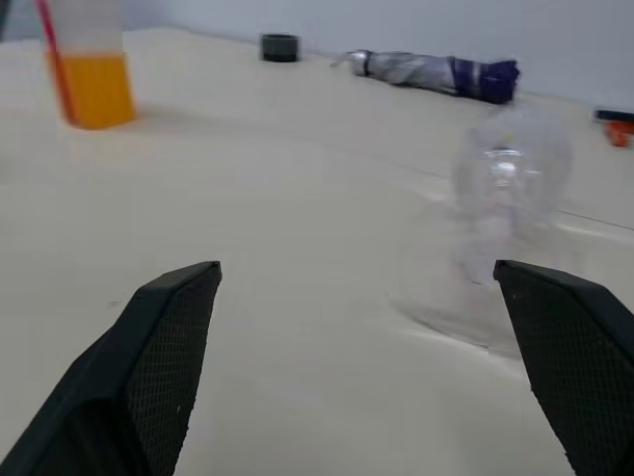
Operator: am i right that the surface at <618, 407> is further from camera than the surface at <344, 320>
A. No
B. Yes
Robot: A
Operator: Pick the nearer of the surface at <611, 433> and the surface at <500, 100>.
A. the surface at <500, 100>
B. the surface at <611, 433>
Robot: B
Operator: The surface at <616, 360> nearer to the lens than the surface at <466, 106>?
A. Yes
B. No
Robot: A
Operator: how far away is the surface at <363, 180> from the camera in this shot
A. 56 centimeters
B. 100 centimeters
C. 17 centimeters
D. 31 centimeters
Robot: D
Operator: How far is the surface at <466, 106> to the surface at <616, 360>?
A. 51 centimeters
B. 102 centimeters
C. 204 centimeters
D. 25 centimeters
Robot: A
Operator: Give the 3D distance separating the surface at <611, 433> and the surface at <363, 180>.
A. 120 centimeters
B. 26 centimeters
C. 259 centimeters
D. 56 centimeters
Robot: B
Operator: dist the surface at <344, 320> to the surface at <618, 407>?
A. 35 centimeters
B. 57 centimeters
C. 21 centimeters
D. 13 centimeters
Robot: D
